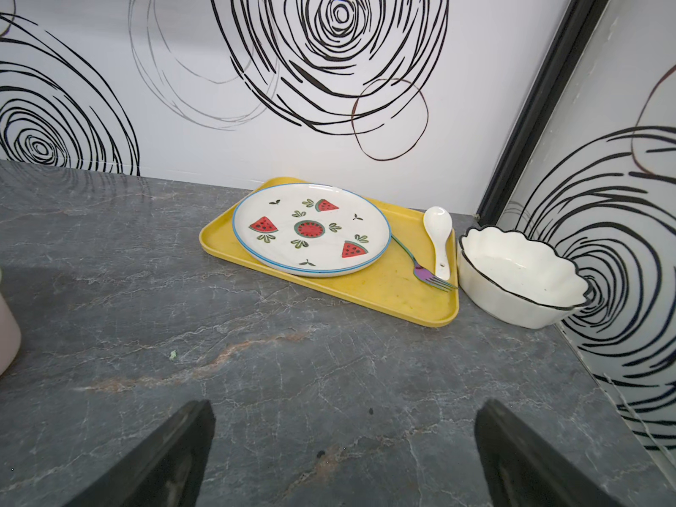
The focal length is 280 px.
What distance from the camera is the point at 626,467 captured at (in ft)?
0.684

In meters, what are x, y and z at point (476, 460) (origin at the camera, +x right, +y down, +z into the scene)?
(0.099, 0.137, 0.201)

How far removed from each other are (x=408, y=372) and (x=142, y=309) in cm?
24.8

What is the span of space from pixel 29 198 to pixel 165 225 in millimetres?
183

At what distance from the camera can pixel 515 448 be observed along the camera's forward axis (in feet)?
0.248

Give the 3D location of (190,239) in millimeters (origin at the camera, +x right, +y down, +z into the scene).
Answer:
(-181, -16, 353)

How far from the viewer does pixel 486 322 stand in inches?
11.94

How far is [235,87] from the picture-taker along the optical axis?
16.91 inches

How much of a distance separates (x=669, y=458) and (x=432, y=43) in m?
0.505

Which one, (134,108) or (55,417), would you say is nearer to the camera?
(55,417)

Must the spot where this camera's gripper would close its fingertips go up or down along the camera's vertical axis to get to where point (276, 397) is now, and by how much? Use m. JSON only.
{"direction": "down", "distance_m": 0.053}

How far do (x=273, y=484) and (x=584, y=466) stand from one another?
223 mm

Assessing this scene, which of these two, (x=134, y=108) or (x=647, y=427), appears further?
(x=134, y=108)

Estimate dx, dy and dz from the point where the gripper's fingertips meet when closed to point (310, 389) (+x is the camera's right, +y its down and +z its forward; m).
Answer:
(-0.024, 0.051, 0.132)

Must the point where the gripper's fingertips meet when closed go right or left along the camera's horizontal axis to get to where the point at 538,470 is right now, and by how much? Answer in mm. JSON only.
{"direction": "right", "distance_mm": 45}

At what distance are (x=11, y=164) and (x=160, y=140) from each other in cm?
21.3

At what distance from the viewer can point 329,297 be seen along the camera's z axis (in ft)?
0.998

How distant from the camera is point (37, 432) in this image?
0.605ft

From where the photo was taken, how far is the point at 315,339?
26.3cm

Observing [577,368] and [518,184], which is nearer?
[577,368]

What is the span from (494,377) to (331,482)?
0.164 m

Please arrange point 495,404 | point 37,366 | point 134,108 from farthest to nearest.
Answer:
point 134,108 → point 37,366 → point 495,404

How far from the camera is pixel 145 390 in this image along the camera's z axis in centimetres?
21.2

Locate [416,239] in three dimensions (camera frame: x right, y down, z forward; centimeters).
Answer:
(11.3, -1.8, 40.6)

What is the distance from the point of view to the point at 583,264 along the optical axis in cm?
34.9

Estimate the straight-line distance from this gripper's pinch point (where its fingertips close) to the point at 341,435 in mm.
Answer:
130

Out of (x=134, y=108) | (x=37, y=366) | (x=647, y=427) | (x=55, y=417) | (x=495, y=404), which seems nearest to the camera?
(x=495, y=404)
